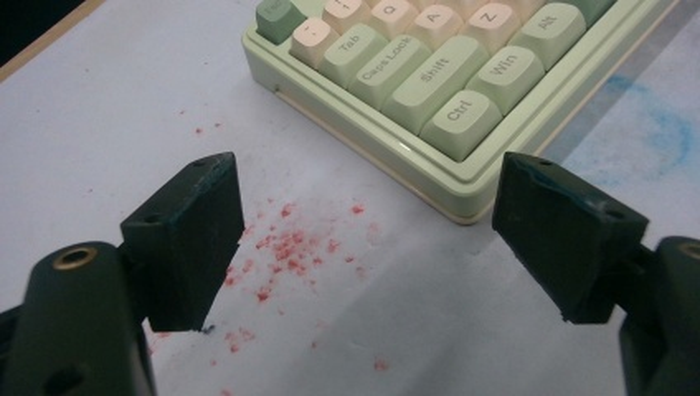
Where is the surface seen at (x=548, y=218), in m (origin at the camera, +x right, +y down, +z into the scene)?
(0.046, 0.005, 0.082)

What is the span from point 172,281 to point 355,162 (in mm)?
98

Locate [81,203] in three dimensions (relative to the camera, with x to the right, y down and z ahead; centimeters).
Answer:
(-15.0, 0.3, 19.8)

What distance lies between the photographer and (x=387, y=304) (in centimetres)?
12.5

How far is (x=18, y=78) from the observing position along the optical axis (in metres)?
0.297

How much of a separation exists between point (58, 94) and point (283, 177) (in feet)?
0.729

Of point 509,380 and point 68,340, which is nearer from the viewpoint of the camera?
point 68,340

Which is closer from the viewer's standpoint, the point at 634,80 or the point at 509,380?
the point at 509,380

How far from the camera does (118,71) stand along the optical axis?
0.835ft

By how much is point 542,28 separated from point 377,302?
0.365ft

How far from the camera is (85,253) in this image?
0.071m

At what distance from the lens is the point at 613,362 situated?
0.325ft

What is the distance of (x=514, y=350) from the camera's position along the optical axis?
0.352 feet

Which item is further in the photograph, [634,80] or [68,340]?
[634,80]

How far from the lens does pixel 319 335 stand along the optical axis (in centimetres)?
12.6

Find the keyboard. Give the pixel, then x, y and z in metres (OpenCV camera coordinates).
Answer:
(430, 99), at (0.027, -0.034, 0.123)

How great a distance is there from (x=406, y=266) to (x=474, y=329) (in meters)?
0.030

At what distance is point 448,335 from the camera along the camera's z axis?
0.115 m
